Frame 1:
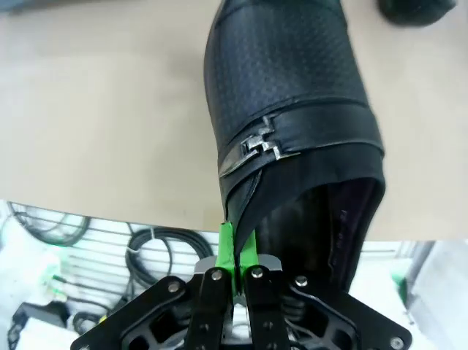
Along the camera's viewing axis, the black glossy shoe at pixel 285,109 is 10.9 centimeters out.
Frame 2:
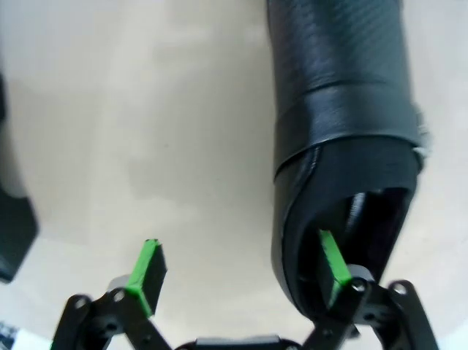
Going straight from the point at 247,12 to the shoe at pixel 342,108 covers 9.8 centimeters.
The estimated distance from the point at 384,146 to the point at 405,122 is 1.6 centimeters.
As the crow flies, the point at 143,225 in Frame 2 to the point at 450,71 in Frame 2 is 28.8 centimeters.
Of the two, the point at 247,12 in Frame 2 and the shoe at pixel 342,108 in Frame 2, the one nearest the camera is the shoe at pixel 342,108 in Frame 2.
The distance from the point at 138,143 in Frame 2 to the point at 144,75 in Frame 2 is 4.9 centimeters.
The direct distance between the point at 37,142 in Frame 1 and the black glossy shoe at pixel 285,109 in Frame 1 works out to 33.5 centimeters.
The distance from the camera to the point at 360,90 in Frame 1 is 11.2 centimeters.
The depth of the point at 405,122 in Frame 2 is 8.8 centimeters.
